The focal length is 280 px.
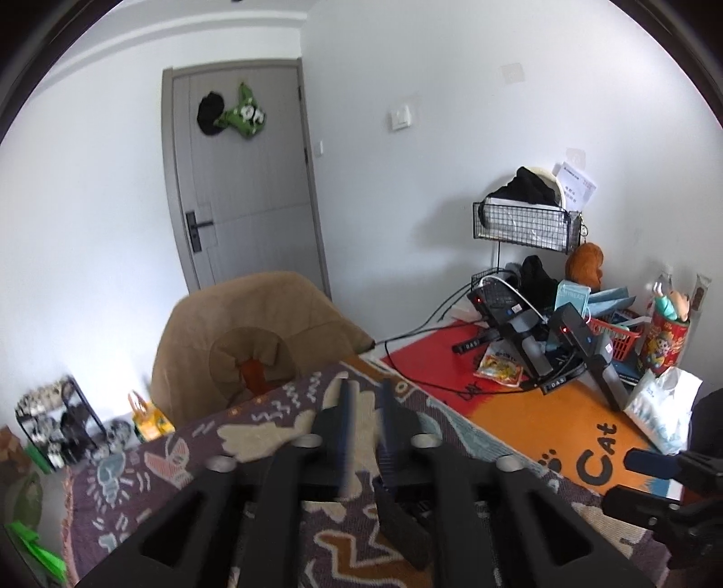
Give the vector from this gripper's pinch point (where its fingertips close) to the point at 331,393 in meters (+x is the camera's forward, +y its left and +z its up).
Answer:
(0.342, 0.056, -0.103)

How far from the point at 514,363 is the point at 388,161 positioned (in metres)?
0.91

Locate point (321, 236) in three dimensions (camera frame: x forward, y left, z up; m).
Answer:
(1.720, 0.273, 0.500)

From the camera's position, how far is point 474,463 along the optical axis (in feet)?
0.23

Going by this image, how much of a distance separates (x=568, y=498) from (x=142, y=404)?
5.543 feet

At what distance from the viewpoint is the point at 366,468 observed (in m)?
0.33

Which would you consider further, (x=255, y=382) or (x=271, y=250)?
(x=271, y=250)

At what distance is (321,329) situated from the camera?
0.62m

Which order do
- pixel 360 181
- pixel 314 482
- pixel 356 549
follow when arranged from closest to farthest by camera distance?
pixel 314 482
pixel 356 549
pixel 360 181

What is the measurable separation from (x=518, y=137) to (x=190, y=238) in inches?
60.91

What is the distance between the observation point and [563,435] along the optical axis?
12.24 inches

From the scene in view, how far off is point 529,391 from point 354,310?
4.297 feet

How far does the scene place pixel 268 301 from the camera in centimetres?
63.3

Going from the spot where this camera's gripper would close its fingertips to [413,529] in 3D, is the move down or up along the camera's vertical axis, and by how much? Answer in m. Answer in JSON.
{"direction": "down", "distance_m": 0.124}

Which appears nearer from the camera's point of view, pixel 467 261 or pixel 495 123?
pixel 495 123

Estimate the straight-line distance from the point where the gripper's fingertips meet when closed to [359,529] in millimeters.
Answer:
238

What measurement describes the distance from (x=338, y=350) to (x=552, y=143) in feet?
2.46

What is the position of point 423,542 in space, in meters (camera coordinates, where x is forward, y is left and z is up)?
(0.151, -0.044, -0.167)

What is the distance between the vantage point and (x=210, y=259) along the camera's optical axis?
1381mm

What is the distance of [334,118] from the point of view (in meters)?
1.18

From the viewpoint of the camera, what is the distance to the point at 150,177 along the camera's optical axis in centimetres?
101.8

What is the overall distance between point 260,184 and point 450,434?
5.150ft

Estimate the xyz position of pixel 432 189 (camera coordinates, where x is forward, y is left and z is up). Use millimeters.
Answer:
(888, -241, 437)

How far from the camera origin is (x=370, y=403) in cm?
44.1

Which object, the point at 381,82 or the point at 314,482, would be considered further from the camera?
the point at 381,82

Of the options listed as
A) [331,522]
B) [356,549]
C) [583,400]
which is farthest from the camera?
[583,400]

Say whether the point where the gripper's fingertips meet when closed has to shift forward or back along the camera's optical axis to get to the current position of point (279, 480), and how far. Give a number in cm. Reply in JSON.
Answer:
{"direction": "back", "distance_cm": 6.9}
